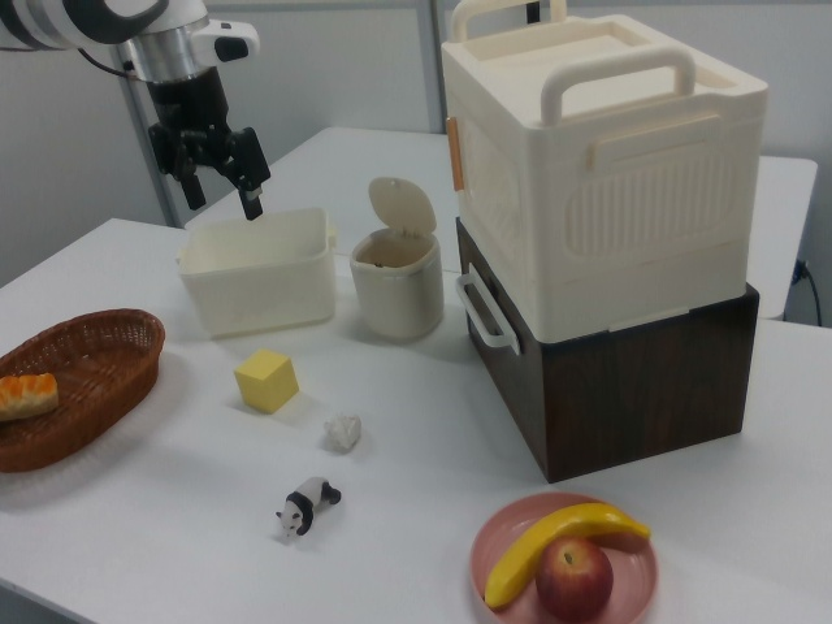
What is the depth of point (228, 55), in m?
0.799
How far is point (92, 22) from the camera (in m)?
0.678
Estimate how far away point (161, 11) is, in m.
0.751
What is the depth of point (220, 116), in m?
0.837
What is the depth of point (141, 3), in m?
0.703
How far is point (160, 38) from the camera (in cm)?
76.6
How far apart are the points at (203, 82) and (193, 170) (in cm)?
14.0
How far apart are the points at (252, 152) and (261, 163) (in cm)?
1.6
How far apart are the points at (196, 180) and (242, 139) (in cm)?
13.0
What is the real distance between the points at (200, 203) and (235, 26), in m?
0.221
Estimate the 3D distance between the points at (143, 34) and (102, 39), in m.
0.076
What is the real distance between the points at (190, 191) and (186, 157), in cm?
5.7
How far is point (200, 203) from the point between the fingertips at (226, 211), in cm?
4.4
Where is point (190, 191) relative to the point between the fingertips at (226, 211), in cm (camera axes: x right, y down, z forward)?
-4.4, -2.4, 0.5
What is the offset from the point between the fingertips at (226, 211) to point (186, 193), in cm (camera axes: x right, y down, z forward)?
-4.8, -2.2, 0.3
